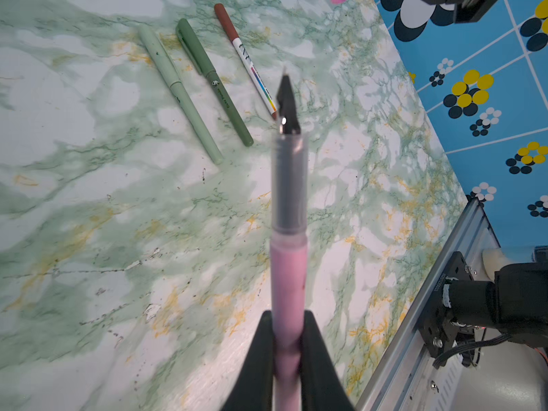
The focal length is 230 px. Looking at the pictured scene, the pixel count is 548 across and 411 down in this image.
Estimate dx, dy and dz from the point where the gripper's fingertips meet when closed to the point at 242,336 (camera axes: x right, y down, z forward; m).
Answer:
(-0.032, 0.063, 0.116)

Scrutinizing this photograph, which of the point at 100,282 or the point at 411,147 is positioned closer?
the point at 100,282

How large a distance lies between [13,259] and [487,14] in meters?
0.761

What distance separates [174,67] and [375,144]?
313mm

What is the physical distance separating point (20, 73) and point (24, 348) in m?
0.173

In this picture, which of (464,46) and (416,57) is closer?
(464,46)

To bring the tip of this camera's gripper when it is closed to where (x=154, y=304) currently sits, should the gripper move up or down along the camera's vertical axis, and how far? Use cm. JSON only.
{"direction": "down", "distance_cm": 2.5}

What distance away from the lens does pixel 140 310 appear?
18.1cm

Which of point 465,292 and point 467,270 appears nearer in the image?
point 465,292

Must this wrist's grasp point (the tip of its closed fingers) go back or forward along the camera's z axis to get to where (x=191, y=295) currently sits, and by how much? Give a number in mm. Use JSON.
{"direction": "forward", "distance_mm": 103}

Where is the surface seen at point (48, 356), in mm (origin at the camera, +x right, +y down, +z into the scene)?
(-137, 85, 155)

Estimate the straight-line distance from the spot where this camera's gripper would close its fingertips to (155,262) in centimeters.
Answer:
13.6

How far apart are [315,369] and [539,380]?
30.91 inches

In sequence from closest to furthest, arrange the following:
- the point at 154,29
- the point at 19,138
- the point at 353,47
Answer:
the point at 19,138 → the point at 154,29 → the point at 353,47

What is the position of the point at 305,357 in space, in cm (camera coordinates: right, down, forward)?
(1.0, 4.3, 7.2)

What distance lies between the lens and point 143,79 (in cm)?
21.3

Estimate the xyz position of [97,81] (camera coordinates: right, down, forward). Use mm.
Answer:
(-147, -98, 194)

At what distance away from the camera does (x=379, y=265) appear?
0.321m

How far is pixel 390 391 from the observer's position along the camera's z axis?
28.5 centimetres

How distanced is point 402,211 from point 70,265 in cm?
41.5

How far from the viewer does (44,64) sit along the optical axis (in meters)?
0.179

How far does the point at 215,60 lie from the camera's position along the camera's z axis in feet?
0.835

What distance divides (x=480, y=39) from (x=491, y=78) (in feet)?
0.263

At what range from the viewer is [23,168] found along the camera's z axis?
0.164 metres

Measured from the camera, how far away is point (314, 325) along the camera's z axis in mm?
84

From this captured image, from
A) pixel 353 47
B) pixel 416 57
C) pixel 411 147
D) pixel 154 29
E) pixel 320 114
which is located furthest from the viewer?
pixel 416 57

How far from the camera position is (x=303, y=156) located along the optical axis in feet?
0.204
